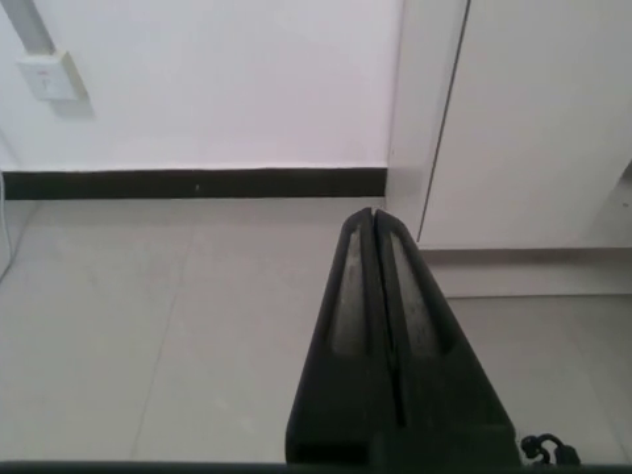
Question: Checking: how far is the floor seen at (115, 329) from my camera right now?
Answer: About 73.6 centimetres.

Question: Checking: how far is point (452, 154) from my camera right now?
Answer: About 52.3 centimetres.

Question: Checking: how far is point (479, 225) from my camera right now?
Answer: About 61.5 centimetres.

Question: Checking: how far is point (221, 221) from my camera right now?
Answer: About 88.6 centimetres.

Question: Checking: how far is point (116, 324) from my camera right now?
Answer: About 74.3 centimetres.

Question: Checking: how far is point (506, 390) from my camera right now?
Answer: About 65.0 centimetres.

